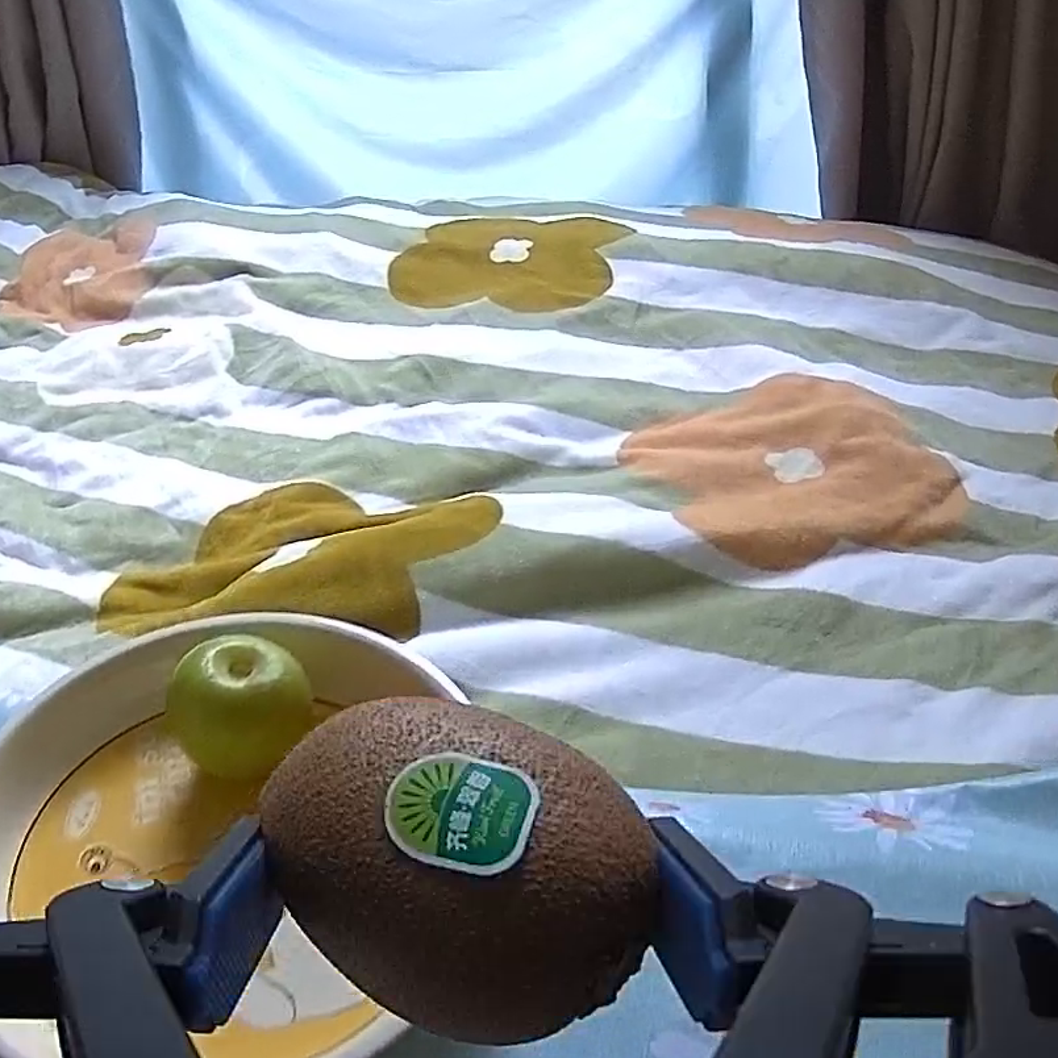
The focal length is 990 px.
(1) From the camera's view, can you rule out the green apple being to the left of the brown kiwi?
Solution: no
(2) If the green apple is struck on the side facing away from the brown kiwi, which way does it get knocked from the camera's view, right or left?
Solution: right
(3) In image coordinates where y increases downward, which object has the smaller y value: the brown kiwi or the green apple?
Solution: the green apple
(4) Flicking between left and right images of a stereo camera here, which would appear to jump less: the green apple or the brown kiwi?
Solution: the green apple
